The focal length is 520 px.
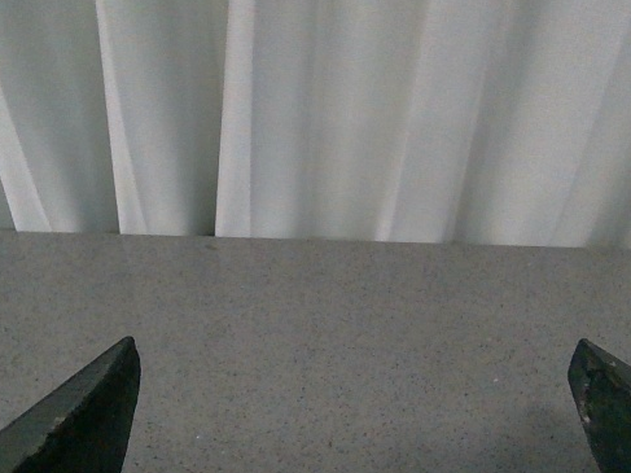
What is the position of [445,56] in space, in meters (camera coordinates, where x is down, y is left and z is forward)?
(-0.189, -0.136, 0.549)

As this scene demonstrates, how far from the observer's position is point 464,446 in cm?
40.6

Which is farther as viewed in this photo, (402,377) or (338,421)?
(402,377)

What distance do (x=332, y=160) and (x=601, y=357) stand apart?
54.9 cm

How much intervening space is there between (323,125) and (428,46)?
141 millimetres

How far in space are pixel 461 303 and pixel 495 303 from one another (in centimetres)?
3.7

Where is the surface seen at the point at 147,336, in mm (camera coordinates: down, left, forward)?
(98, 165, 501)

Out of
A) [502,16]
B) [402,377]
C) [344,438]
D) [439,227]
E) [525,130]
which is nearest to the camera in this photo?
[344,438]

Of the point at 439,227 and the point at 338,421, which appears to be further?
the point at 439,227

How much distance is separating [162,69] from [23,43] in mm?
146

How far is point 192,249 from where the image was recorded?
2.134 feet

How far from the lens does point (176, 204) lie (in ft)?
2.121

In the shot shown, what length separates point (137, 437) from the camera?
0.397 meters

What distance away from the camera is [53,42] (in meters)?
0.554

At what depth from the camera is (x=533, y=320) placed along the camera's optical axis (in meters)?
0.551

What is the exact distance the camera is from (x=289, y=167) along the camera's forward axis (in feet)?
2.018

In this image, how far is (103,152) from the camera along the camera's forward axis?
63.2 centimetres

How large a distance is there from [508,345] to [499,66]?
0.981 ft

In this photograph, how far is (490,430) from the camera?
420 millimetres

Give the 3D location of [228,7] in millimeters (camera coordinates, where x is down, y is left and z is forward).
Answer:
(-220, 84, 498)

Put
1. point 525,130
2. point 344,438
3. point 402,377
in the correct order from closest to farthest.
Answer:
point 344,438, point 402,377, point 525,130

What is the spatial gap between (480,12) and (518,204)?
24.4cm
